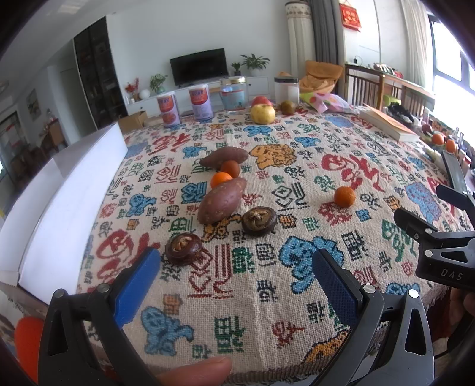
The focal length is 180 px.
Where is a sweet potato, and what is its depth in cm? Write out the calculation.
Location: (220, 202)
Opposite edges: (213, 188), (231, 214)
Apparent size = √((231 − 213)² + (214 − 188)²) = 32 px
Physical size ≈ 3.9 cm
Distance from the camera = focal length × physical size / apparent size = 180 × 3.9 / 32 = 21.9 cm
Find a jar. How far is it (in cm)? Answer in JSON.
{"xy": [286, 86], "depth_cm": 50.3}
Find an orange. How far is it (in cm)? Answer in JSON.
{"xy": [345, 196], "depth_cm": 21.5}
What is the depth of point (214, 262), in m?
0.196
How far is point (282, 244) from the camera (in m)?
0.201
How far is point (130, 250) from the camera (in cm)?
21.7
